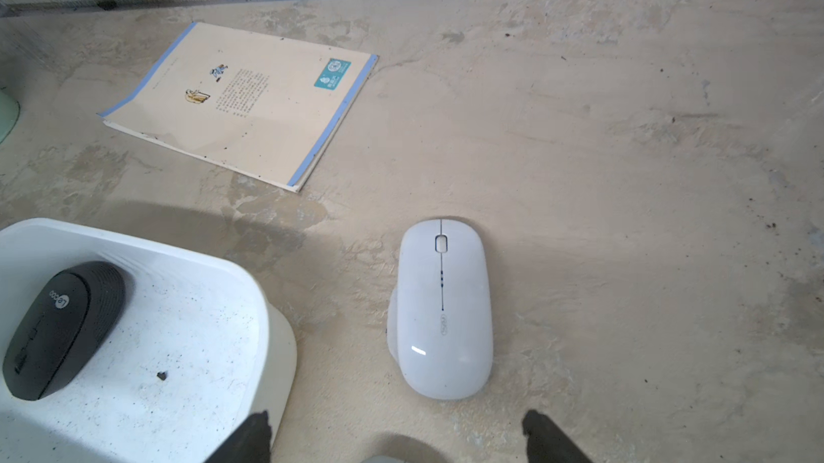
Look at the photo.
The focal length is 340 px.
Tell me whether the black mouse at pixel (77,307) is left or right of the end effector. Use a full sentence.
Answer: To center on the black mouse at pixel (77,307), the arm must translate left.
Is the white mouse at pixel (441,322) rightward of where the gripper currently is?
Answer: yes
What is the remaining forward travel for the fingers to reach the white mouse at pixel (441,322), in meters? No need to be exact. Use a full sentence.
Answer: Only counting the approach direction, the white mouse at pixel (441,322) is forward of the fingertip plane by 0.10 m.
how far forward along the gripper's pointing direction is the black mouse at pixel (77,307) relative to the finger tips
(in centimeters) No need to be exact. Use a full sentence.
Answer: In the gripper's forward direction, the gap from the tips to the black mouse at pixel (77,307) measures 14 cm.
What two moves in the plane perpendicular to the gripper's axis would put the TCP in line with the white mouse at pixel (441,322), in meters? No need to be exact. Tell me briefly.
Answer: Shift 0.02 m to the right and 0.04 m down.
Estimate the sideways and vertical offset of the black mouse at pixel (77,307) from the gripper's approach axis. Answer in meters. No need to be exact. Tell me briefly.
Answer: Move 0.24 m to the left and 0.06 m down.
